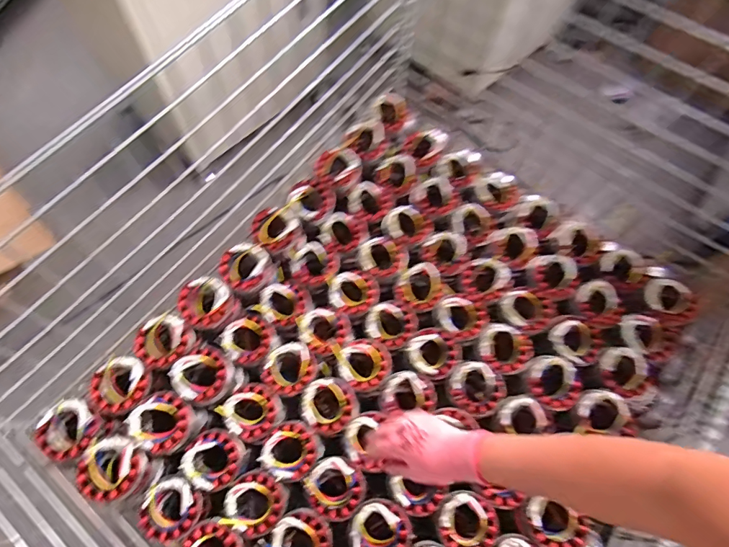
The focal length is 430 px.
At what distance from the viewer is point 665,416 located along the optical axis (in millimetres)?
760

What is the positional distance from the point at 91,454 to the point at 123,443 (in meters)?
0.044

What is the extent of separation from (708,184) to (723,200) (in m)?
0.037

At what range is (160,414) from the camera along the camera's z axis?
665 mm

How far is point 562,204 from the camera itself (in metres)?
0.921

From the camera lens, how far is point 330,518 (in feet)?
2.114

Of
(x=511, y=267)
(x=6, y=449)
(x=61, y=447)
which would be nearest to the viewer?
(x=6, y=449)

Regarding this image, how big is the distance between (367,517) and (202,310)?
0.426m

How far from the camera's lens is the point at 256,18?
1.707 feet

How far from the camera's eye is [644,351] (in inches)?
29.94

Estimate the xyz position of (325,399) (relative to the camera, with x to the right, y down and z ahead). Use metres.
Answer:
(-0.067, 0.215, 0.734)

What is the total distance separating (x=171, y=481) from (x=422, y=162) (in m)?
0.746

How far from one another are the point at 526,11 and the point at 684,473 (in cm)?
66.4

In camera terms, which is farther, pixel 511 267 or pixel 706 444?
pixel 511 267

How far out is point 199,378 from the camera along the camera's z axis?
0.726 metres

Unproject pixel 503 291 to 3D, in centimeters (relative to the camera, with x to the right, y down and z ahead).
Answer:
(24.9, 3.2, 79.9)

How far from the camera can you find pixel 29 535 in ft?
1.448

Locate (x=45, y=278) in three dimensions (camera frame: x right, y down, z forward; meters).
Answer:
(-0.364, 0.006, 0.472)

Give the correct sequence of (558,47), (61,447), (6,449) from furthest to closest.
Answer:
(558,47), (61,447), (6,449)

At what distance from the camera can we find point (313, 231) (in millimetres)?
826

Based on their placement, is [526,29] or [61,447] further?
[526,29]

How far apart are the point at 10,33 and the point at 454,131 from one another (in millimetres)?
1637
